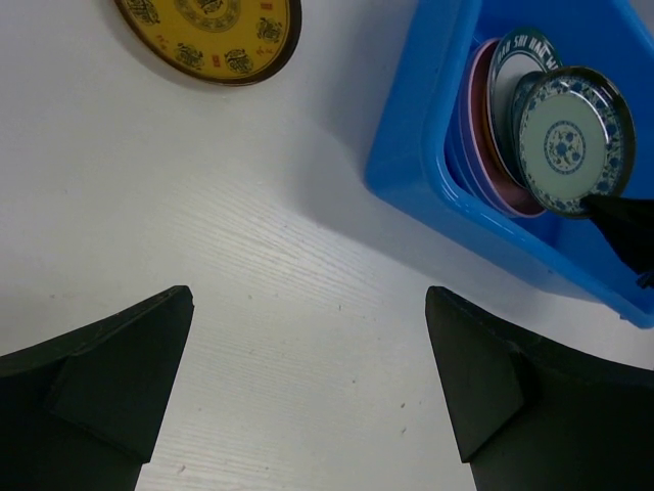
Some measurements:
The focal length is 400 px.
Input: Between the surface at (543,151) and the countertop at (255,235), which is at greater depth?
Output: the surface at (543,151)
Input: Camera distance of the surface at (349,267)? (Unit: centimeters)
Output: 38.1 centimeters
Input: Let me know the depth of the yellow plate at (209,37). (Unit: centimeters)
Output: 31.3 centimeters
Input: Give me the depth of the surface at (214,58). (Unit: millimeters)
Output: 314 millimeters
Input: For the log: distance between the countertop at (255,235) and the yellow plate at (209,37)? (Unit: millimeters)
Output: 161 millimeters
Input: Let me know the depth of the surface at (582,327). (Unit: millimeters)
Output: 586 millimeters
